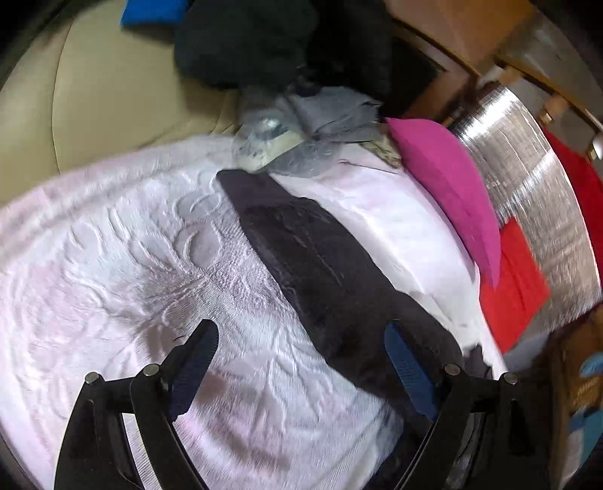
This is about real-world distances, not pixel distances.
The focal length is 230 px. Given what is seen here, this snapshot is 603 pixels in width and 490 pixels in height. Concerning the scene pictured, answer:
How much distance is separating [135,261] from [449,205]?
1.751ft

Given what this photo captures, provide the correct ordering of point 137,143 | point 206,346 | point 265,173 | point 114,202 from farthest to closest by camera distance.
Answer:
point 265,173, point 137,143, point 114,202, point 206,346

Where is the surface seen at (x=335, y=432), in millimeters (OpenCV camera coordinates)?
(30, 146, 153)

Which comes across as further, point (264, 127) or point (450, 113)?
point (450, 113)

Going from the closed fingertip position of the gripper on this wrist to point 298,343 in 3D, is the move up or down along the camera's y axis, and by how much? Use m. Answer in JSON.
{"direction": "down", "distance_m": 0.039}

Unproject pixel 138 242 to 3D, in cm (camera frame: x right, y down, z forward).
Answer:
(-14.0, -1.4, 16.5)

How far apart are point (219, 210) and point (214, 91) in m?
0.173

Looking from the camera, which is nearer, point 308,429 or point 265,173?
point 308,429

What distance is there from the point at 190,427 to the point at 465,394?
160mm

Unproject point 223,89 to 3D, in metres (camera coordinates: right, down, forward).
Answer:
(-0.103, -0.226, 0.236)

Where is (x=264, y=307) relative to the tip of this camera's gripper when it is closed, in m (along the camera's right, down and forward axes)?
(-0.031, 0.008, 0.066)

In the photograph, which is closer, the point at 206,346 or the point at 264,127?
the point at 206,346

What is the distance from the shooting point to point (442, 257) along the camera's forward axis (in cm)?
42.0

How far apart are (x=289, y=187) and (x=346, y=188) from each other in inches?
6.28

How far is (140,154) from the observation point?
0.203 m

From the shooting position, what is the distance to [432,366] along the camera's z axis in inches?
2.71

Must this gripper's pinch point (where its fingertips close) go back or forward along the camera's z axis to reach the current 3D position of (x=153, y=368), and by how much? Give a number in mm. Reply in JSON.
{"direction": "back", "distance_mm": 67}

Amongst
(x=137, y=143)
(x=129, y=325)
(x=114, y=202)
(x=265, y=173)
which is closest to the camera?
(x=129, y=325)

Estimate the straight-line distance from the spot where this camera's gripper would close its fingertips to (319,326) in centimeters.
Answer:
7.1

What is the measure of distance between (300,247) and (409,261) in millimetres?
276

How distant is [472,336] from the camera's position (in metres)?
0.407

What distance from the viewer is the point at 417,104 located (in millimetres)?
529

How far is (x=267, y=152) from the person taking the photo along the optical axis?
0.315 metres

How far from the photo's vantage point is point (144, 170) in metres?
0.199

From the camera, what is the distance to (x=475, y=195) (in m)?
0.367

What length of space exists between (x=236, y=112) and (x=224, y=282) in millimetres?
258

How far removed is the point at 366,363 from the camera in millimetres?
184
